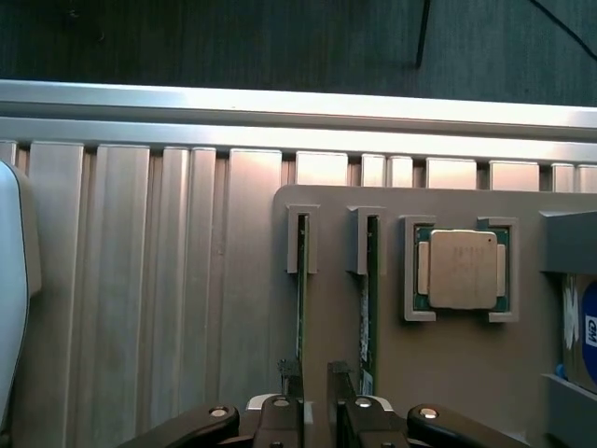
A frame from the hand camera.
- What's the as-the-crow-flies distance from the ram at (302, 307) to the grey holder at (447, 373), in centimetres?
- Around 9.6 cm.
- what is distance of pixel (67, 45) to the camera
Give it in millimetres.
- Around 1061 mm.
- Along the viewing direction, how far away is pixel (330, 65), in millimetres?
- Around 1100 mm.
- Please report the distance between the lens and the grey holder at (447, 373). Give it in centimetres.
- Around 21.0 cm.
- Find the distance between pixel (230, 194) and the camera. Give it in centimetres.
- Around 22.2 cm.
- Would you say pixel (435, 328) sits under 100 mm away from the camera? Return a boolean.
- False
